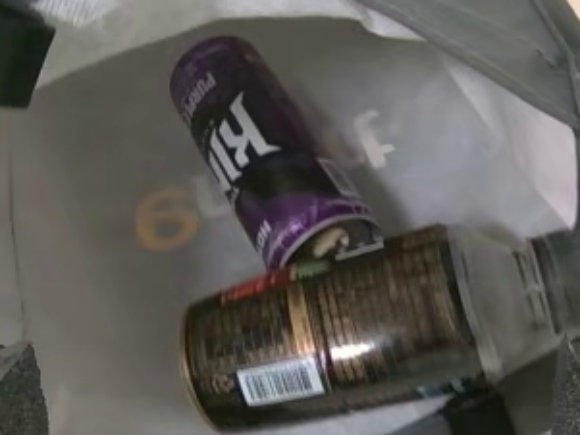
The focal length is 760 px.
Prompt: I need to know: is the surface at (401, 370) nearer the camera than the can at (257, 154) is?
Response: yes

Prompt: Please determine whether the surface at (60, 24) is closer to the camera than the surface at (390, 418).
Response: yes

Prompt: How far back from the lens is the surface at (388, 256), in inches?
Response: 11.3

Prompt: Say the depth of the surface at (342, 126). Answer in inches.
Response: 16.7

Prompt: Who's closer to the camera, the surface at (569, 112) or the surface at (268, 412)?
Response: surface at (569, 112)

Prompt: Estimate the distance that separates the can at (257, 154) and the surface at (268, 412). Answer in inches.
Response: 5.1

